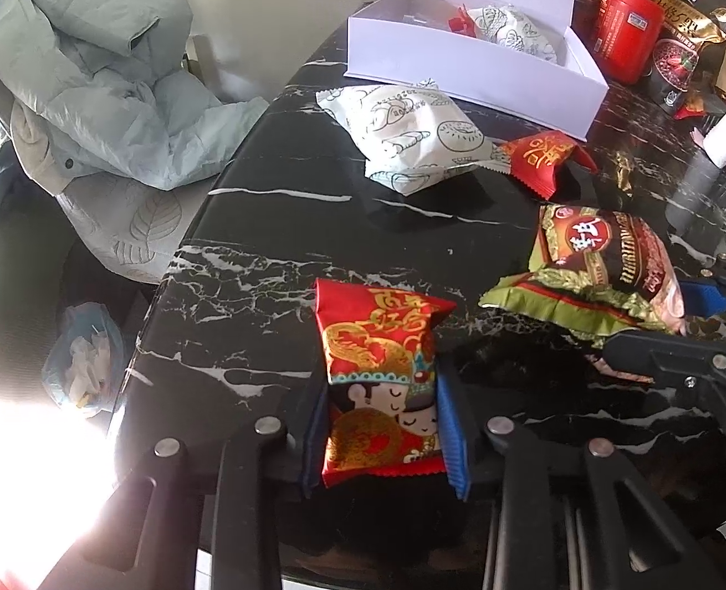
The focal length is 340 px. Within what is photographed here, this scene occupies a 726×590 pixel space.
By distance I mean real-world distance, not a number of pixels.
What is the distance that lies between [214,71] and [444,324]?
89.5 centimetres

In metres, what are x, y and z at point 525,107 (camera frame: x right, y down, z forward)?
(0.133, -0.154, 0.227)

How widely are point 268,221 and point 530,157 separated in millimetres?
168

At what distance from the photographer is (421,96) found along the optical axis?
169mm

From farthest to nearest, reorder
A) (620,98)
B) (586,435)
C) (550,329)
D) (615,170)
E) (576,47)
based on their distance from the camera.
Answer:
1. (620,98)
2. (576,47)
3. (615,170)
4. (550,329)
5. (586,435)

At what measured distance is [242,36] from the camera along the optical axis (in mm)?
587

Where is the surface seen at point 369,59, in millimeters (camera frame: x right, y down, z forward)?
(3, -199, 240)

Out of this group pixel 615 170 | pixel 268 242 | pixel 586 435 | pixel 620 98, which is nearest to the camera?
pixel 586 435

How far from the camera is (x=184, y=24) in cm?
49.6

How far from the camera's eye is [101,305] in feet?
2.024

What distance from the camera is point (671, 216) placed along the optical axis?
192mm

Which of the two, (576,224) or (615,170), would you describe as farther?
(615,170)

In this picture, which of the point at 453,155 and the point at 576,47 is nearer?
the point at 453,155

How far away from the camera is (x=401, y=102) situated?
0.170 m

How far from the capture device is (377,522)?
11.3 cm

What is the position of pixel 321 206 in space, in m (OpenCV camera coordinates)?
(-0.024, -0.049, 0.185)

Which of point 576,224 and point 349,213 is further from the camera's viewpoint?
point 349,213

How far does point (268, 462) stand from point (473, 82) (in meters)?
0.285

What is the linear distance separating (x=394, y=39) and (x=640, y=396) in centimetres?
30.1

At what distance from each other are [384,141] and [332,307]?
9.9cm

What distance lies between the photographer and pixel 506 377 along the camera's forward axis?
0.140 meters

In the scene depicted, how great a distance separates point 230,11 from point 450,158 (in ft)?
2.485

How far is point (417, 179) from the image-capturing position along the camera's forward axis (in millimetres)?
171
